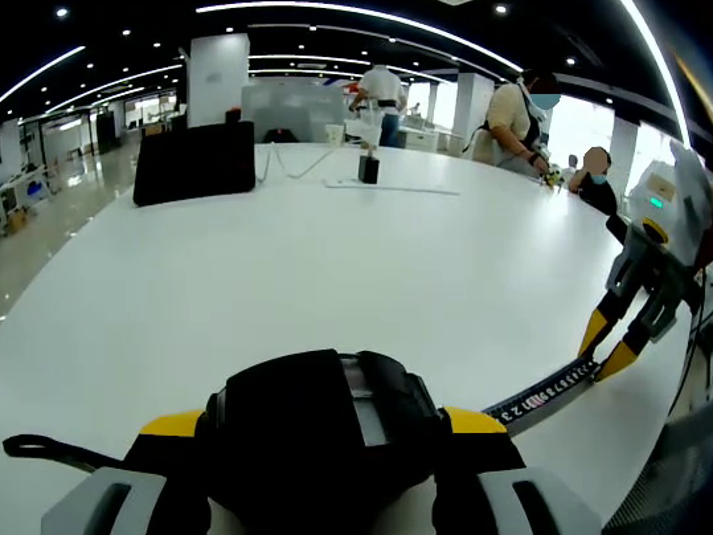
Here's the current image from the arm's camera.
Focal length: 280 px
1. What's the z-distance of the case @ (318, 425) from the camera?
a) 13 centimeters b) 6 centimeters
b
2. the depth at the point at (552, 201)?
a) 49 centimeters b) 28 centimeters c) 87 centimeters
c
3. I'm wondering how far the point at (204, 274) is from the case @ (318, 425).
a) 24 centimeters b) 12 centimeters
a
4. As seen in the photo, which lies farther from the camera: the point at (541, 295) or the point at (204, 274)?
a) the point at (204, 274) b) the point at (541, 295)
b
